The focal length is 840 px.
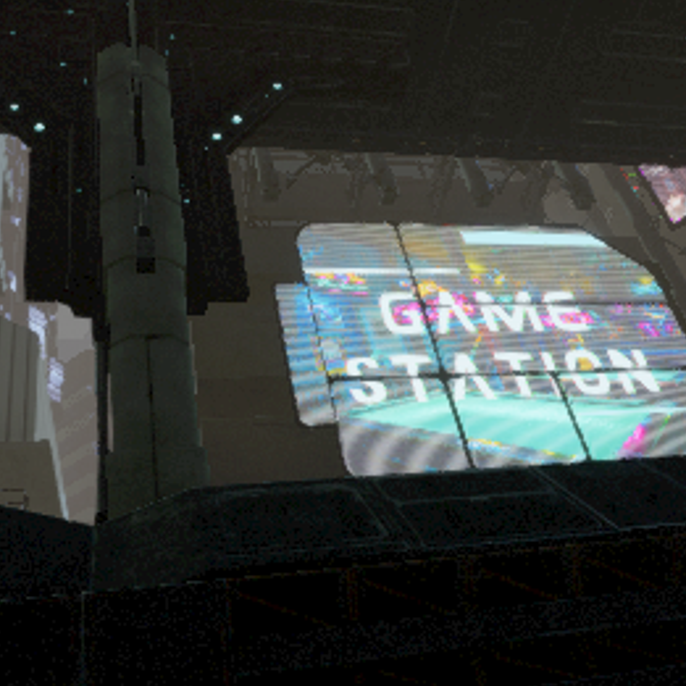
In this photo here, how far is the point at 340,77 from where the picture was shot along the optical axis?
12.1 meters

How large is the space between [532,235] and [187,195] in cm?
1368

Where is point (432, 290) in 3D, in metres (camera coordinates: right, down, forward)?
(2.09, -1.14, 19.37)

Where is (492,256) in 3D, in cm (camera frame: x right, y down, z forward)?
(369, -205, 2058)

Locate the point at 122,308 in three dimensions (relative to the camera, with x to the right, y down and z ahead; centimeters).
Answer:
(-189, -27, 739)

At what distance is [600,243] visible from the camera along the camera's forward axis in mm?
21712

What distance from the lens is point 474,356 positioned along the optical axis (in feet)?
59.6

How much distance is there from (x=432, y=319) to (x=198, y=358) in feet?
17.1

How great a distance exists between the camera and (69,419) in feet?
231

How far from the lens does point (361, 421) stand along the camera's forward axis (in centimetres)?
1644

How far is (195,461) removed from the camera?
6444 mm

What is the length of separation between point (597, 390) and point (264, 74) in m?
10.4

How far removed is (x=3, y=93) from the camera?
10.5 meters

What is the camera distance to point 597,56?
1353 cm

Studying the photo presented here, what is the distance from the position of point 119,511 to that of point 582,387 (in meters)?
13.8

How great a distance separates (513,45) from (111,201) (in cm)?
755

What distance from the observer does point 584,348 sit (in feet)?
62.2
